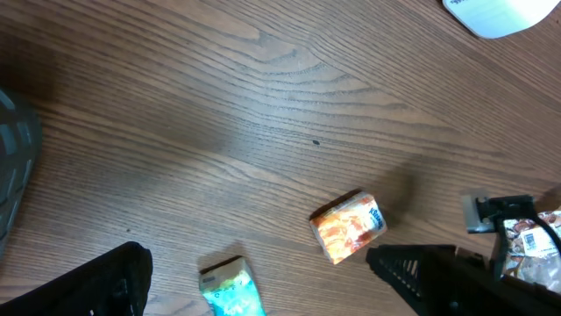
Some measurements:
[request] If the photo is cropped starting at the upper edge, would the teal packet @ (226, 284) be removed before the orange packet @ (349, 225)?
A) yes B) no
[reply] B)
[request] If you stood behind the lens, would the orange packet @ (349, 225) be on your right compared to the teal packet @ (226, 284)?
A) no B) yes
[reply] B)
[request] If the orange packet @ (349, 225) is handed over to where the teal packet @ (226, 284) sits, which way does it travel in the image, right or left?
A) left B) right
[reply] A)
